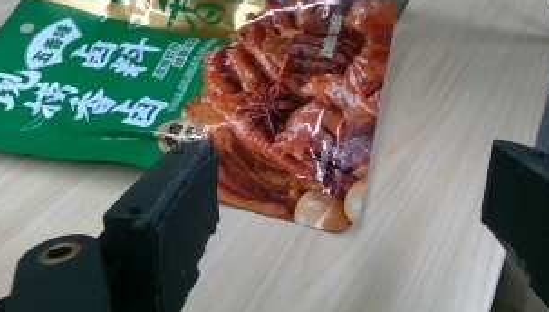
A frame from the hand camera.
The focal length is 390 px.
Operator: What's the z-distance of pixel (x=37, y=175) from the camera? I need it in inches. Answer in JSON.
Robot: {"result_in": 8.1}
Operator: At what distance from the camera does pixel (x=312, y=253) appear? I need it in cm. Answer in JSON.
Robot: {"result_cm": 17.3}
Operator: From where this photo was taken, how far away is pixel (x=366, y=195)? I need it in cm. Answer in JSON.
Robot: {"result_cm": 19.0}
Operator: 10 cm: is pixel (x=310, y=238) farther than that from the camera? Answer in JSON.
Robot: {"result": true}
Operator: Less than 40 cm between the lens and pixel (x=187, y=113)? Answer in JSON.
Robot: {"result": true}
